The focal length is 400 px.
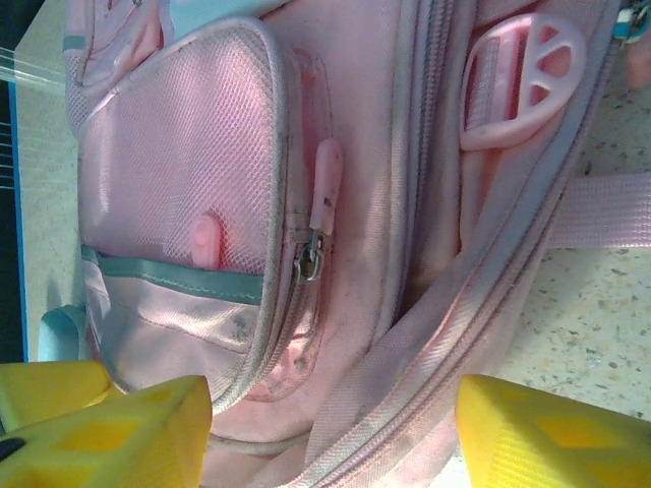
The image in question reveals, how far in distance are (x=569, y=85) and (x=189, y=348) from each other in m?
0.15

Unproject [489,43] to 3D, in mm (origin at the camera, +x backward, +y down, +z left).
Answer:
(-123, -64, -51)

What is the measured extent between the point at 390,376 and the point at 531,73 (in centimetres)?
10.0

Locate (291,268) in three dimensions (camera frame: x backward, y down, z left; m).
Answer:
(-0.126, 0.007, 0.011)

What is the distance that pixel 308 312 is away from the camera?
0.14 metres

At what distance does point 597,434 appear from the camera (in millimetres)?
66

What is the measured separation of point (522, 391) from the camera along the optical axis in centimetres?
7.9

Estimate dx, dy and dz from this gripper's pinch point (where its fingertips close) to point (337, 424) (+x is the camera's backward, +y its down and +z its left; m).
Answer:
(-0.035, 0.022, -0.002)

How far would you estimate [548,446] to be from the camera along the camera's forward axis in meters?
0.06

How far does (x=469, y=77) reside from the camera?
4.98 inches

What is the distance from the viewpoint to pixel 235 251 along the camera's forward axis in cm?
13.6

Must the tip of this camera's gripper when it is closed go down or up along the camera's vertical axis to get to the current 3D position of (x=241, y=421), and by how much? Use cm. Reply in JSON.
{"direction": "down", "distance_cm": 3.6}

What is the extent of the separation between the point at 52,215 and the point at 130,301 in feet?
1.44

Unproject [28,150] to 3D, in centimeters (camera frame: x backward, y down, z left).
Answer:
(-58.5, -14.4, 44.2)

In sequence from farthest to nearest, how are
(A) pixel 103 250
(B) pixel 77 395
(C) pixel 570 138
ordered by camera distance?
(A) pixel 103 250 > (B) pixel 77 395 > (C) pixel 570 138

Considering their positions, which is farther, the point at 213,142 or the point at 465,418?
the point at 213,142

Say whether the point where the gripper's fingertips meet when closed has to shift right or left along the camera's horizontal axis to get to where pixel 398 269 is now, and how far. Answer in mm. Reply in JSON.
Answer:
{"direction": "right", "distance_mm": 22}

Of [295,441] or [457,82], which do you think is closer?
[457,82]

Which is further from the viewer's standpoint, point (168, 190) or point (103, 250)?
point (103, 250)

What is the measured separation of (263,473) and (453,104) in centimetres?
15.0

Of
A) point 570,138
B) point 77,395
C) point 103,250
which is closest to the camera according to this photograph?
point 570,138

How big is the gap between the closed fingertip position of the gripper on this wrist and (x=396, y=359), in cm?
3.5

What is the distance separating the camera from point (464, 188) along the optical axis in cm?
13.0

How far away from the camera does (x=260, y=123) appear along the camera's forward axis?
0.12 m

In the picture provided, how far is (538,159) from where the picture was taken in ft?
0.38

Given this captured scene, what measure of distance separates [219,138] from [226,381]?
0.09 m

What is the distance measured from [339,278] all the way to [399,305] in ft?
0.07
